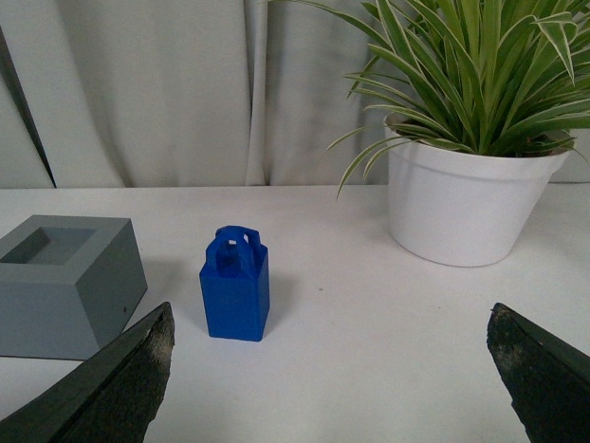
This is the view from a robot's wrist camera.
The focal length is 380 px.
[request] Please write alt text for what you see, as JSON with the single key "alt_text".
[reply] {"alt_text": "A grey recessed block, a small blue object with a looped top and a potted plant on a white table, seen between two dark gripper fingers."}
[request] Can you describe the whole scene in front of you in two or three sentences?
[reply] A white tabletop holds a grey block with a rectangular recess in its top, a small blue block-like object with a looped top, and a leafy green plant in a white pot. A pale curtain hangs behind the table. Two dark gripper fingers reach in from the lower left and right edges.
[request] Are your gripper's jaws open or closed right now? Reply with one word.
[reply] Open
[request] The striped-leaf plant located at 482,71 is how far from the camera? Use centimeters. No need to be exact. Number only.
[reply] 34
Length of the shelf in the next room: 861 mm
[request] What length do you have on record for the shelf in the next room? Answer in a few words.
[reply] 861 mm
